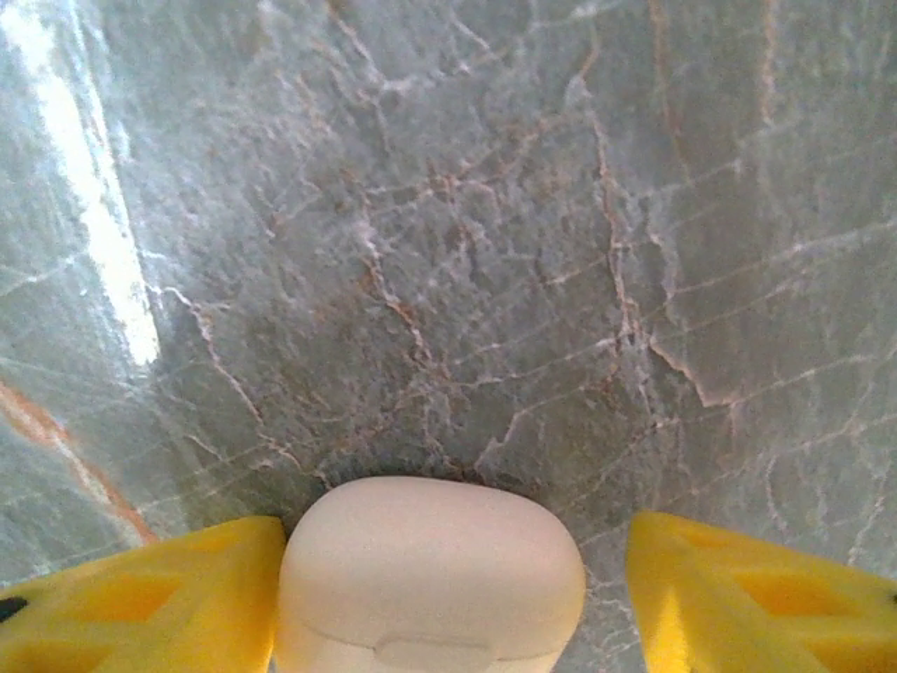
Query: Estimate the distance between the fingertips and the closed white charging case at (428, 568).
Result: 0.7 inches
